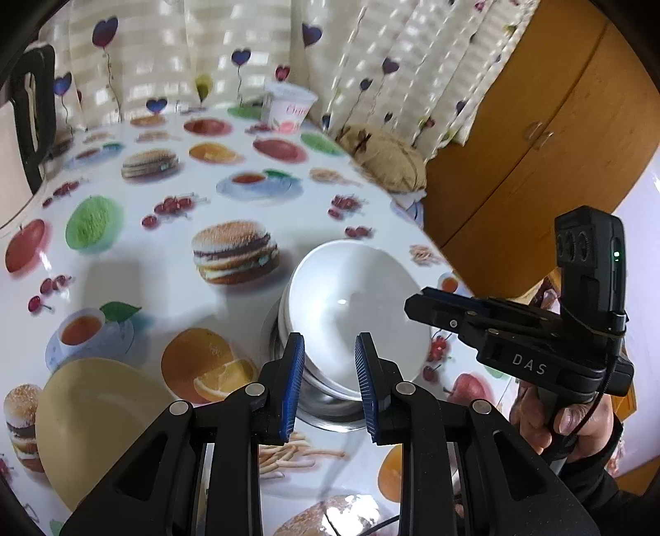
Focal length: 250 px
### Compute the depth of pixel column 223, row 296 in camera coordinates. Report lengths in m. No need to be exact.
Close to 0.22 m.

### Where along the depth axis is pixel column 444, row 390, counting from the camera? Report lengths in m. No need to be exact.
It's about 0.25 m away.

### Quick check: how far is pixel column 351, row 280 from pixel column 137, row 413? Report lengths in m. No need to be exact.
About 0.19 m apart.

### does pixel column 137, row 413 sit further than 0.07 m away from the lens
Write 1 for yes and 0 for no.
1

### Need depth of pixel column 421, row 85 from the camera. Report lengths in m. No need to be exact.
Roughly 0.67 m.

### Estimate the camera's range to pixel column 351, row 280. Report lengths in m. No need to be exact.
The depth is 0.19 m.

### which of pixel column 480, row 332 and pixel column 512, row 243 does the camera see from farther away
Pixel column 512, row 243, it's more distant.

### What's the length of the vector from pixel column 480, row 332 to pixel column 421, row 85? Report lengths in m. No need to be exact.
Straight line: 0.94 m.

